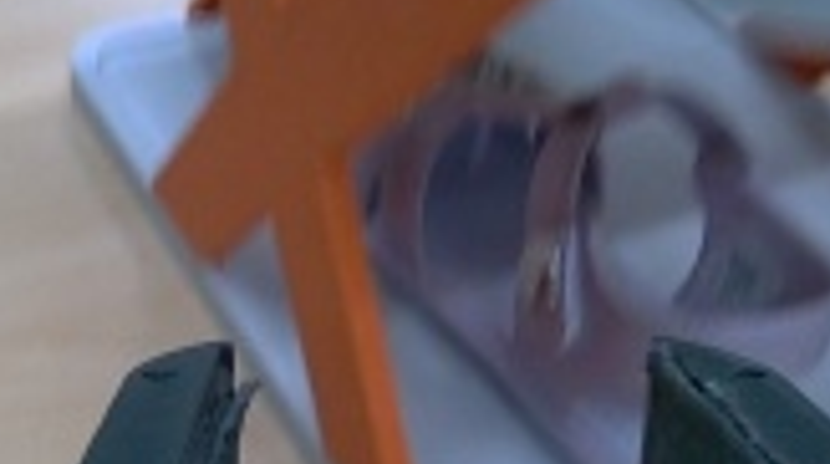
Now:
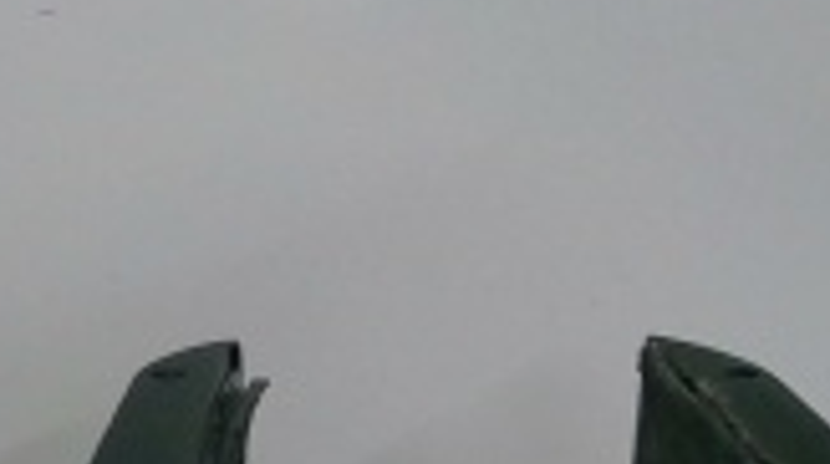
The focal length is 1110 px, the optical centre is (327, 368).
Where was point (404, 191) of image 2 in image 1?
out of view
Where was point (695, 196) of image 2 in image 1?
out of view
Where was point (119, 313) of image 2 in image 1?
out of view
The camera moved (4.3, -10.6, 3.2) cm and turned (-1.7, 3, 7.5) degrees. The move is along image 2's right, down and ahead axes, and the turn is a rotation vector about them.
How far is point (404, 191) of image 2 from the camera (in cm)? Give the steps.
Match in image 1: out of view, so can't triangulate
Depth ≈ 15.4 cm
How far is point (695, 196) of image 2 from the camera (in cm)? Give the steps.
Match in image 1: out of view, so can't triangulate
Depth ≈ 15.6 cm
